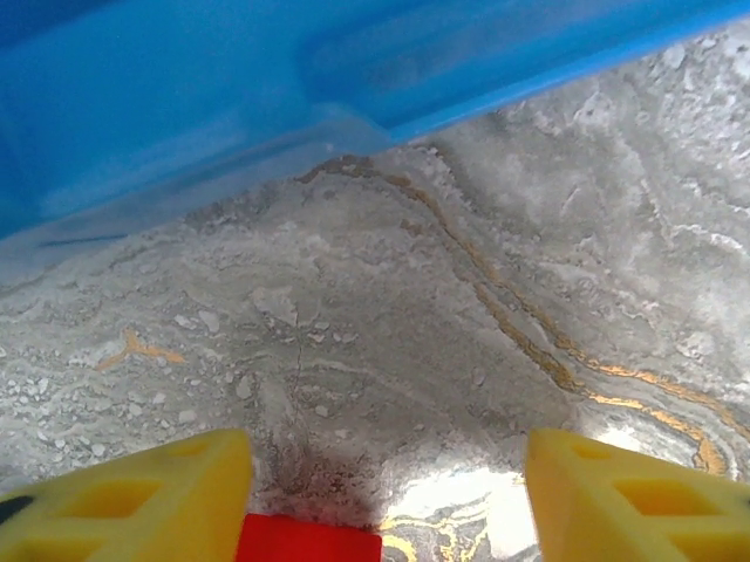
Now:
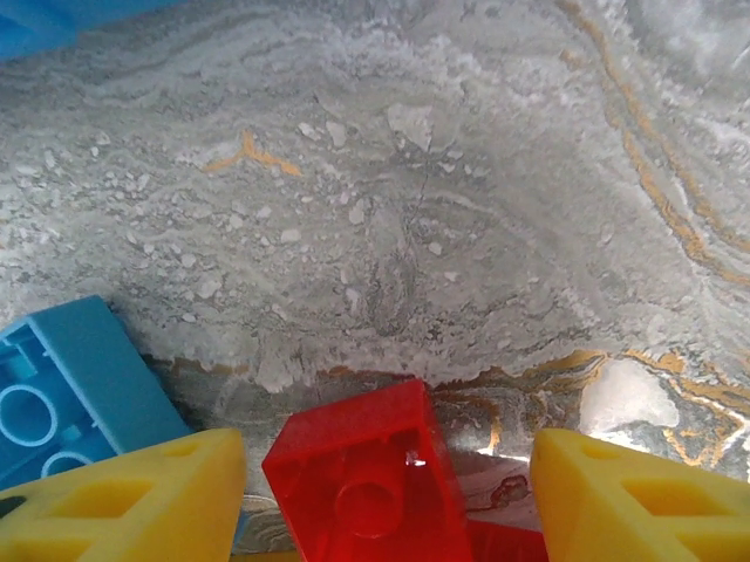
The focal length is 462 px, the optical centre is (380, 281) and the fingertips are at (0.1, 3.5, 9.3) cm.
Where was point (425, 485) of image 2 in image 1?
out of view
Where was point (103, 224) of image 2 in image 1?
[13, 427]
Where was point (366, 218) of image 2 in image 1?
[252, 392]
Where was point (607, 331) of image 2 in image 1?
[498, 464]
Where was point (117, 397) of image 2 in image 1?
out of view
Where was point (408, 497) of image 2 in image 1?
out of view
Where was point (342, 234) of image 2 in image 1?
[234, 409]
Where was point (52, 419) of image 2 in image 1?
out of view
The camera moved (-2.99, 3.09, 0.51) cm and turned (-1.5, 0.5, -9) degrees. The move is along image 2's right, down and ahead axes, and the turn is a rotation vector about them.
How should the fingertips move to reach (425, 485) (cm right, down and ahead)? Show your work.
In image 1: out of view, so can't triangulate
Depth by eye ≈ 9.1 cm
Right of the camera = (x - centre x) · depth / focal length = (425 - 380) · 9.1 / 462 = 0.9 cm
Down from the camera = (y - centre y) · depth / focal length = (485 - 281) · 9.1 / 462 = 4.0 cm
From the fingertips = (right, down, depth) - fingertips = (0.9, 4.0, 9.1) - (0.1, 3.5, 9.3) = (0.8, 0.5, -0.2) cm
Between the fingers? yes
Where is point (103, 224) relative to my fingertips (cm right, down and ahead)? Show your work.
In image 1: (13, 427)
Lens distortion: small
Corrected for the turn = (13, 427) rotated by (1.5, -0.5, 9) degrees = (-9, 355)
Shift in y = 355 - 224 = 131 px
Pixels from centre = 355 - 281 = 74 px
Depth = (focal length · move down - pixels from centre · move ahead) / shift = (462 · 3.09 - 74 · 0.51) / 131 = (1427.58 - 37.74) / 131 = 1389.84 / 131 = 10.6 cm
Right of the camera = (x - centre x) · depth / focal length = (103 - 380) · 10.6 / 462 = -6.4 cm
Down from the camera = (y - centre y) · depth / focal length = (224 - 281) · 10.6 / 462 = -1.3 cm
From the fingertips = (right, down, depth) - fingertips = (-6.4, -1.3, 10.6) - (0.1, 3.5, 9.3) = (-6.5, -4.8, 1.3) cm
Between the fingers? no
